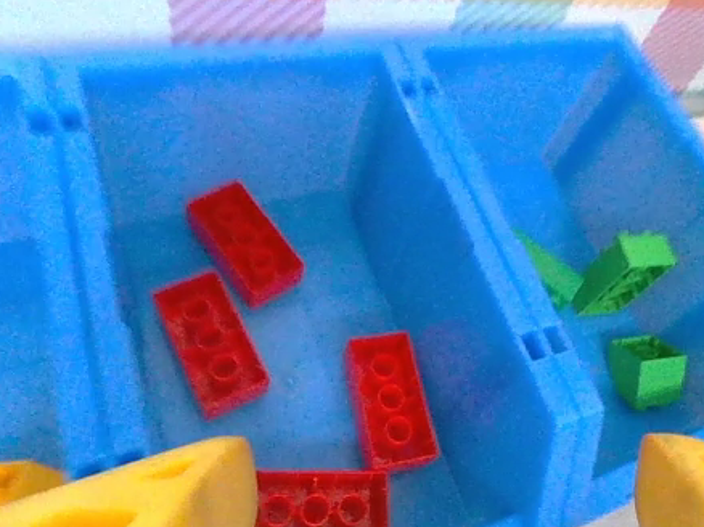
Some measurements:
(1) If the left and right halves of the photo were swapped, would the part of the bin at (465, 310) end up in the right half?
[a] no [b] yes
Solution: a
(2) Rotate the picture 90 degrees clockwise: which edge, bottom or top, is the bin at (465, 310) now closer to?
[a] top [b] bottom
Solution: b
